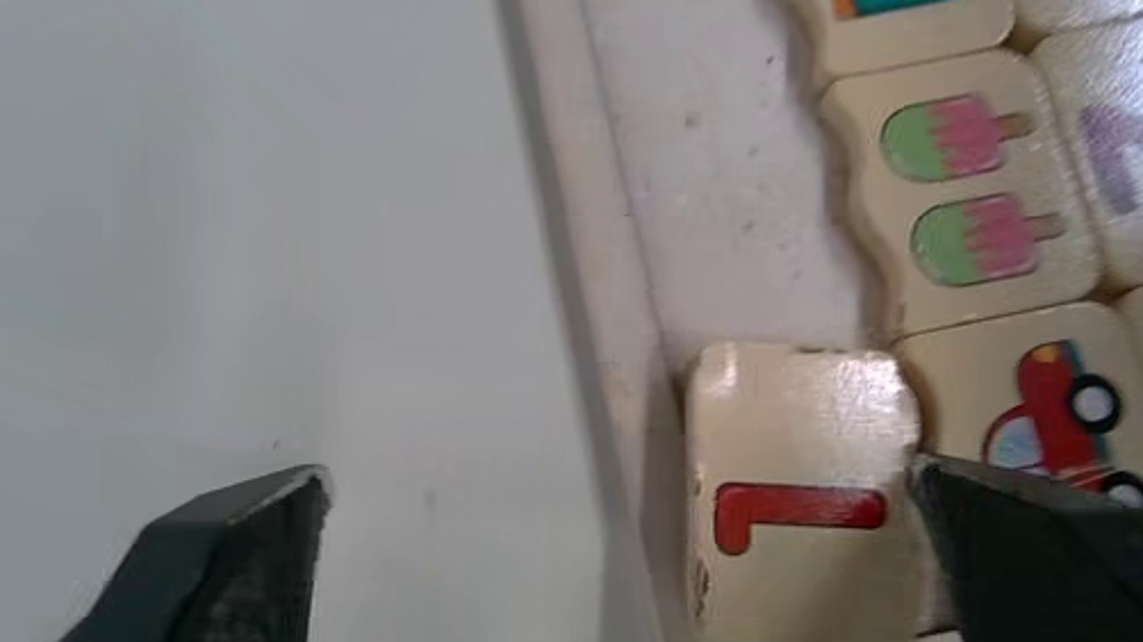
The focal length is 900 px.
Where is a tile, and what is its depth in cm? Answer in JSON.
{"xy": [804, 556], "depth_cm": 10.6}
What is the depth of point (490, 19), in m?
0.125
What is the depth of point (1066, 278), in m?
0.112
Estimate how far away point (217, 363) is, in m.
0.117
